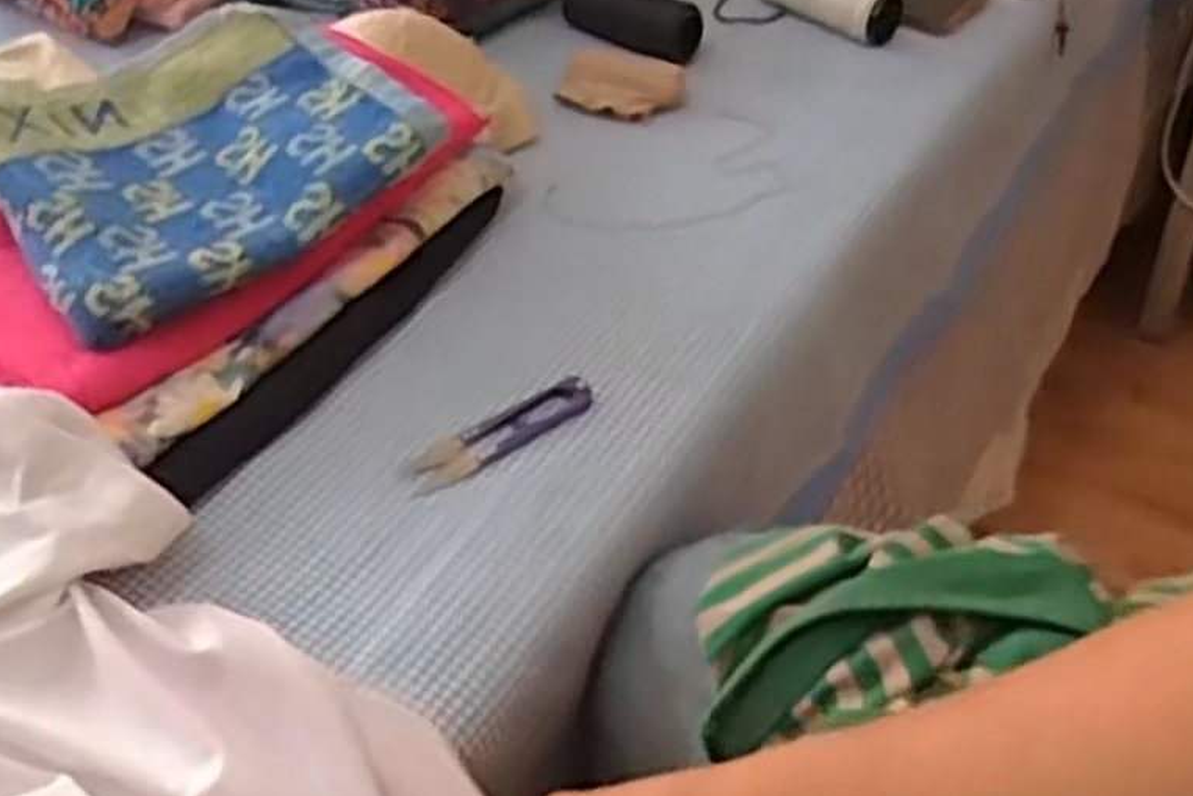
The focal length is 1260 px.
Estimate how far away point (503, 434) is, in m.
0.602
